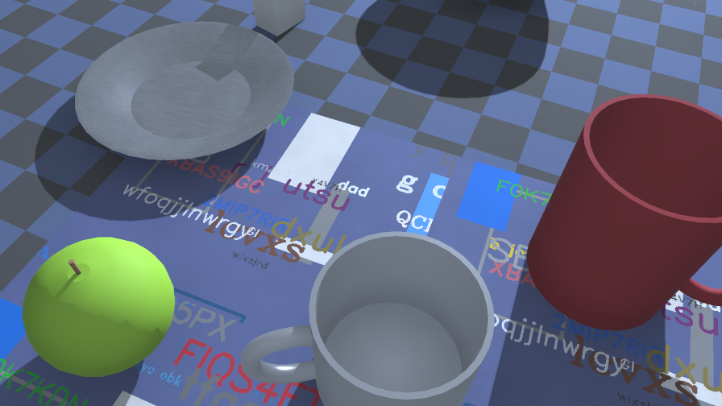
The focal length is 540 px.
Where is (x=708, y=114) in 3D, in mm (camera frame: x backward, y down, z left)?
(-299, -48, -191)

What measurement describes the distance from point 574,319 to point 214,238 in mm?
242

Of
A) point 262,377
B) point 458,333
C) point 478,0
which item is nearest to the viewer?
point 262,377

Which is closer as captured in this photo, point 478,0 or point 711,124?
point 711,124

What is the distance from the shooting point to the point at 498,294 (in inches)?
13.90

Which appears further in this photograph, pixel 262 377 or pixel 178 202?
pixel 178 202

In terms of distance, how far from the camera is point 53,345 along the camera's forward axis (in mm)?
268

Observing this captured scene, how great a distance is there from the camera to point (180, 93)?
1.515 ft

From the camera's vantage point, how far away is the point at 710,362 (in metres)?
0.327

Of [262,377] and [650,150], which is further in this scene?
[650,150]

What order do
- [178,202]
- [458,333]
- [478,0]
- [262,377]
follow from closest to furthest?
[262,377] → [458,333] → [178,202] → [478,0]

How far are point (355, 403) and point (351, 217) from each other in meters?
0.159

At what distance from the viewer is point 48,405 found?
0.991 ft

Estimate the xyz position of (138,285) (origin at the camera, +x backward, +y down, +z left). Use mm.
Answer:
(-282, 43, 116)

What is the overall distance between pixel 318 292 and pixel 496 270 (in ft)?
0.486

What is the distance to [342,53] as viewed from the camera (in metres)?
0.508

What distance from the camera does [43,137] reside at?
43.1cm

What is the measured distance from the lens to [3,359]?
1.042ft

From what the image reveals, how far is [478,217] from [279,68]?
212mm

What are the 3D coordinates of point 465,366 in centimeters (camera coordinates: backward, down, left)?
(-30.6, 9.2, -5.9)

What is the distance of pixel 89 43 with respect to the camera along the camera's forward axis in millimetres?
508

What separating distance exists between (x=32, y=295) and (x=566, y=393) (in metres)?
0.293

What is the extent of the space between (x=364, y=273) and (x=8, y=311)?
224 millimetres
